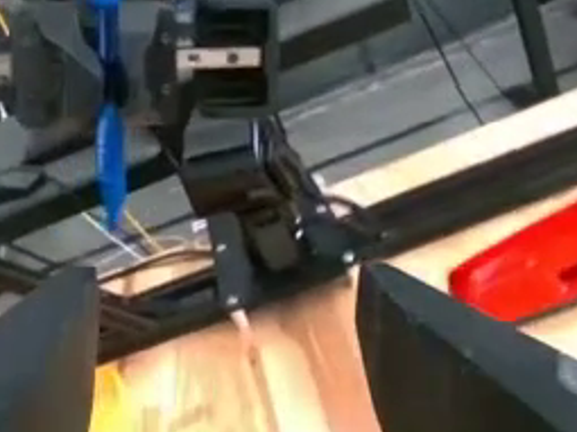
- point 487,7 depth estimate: 369.3 centimeters
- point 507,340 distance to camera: 8.4 centimeters
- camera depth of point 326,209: 70.4 centimeters
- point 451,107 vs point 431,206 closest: Point 431,206
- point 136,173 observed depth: 98.3 centimeters
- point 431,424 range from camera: 8.8 centimeters
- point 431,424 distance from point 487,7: 386.5 centimeters
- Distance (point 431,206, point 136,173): 44.4 centimeters
